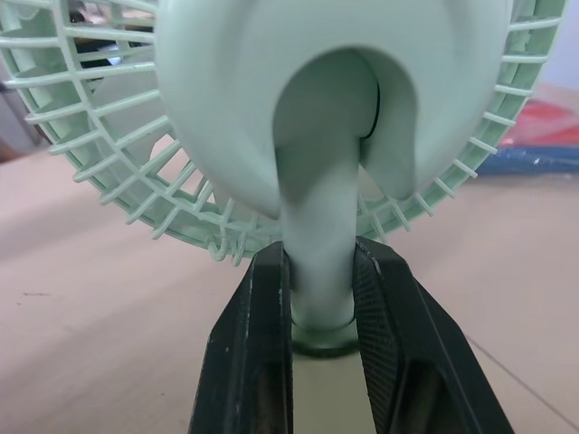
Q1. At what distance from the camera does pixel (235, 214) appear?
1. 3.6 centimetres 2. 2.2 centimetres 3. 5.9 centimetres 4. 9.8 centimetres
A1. 4.

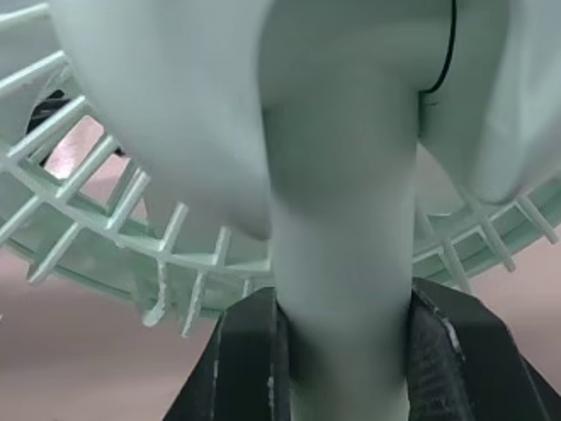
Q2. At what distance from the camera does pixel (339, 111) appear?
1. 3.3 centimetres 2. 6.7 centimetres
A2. 2.

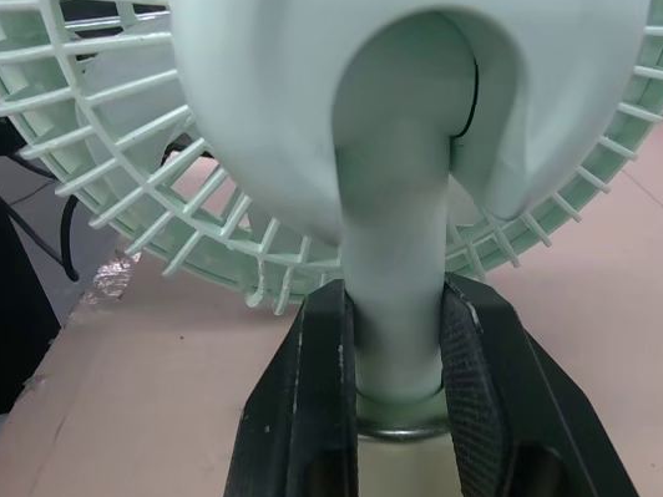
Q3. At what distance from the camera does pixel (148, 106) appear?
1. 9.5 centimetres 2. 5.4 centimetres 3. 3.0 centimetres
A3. 1.

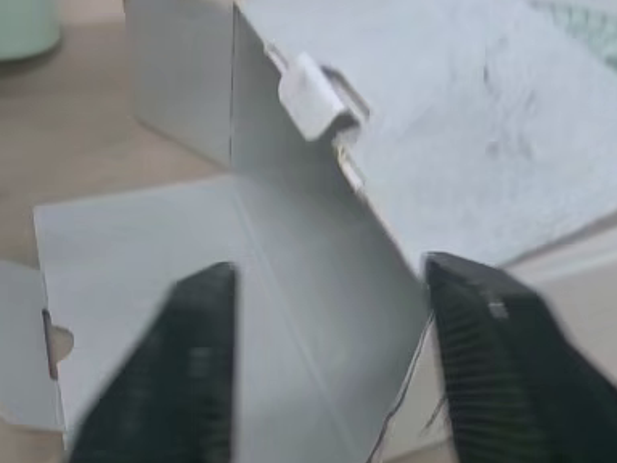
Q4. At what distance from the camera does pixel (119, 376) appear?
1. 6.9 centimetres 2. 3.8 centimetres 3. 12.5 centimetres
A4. 1.

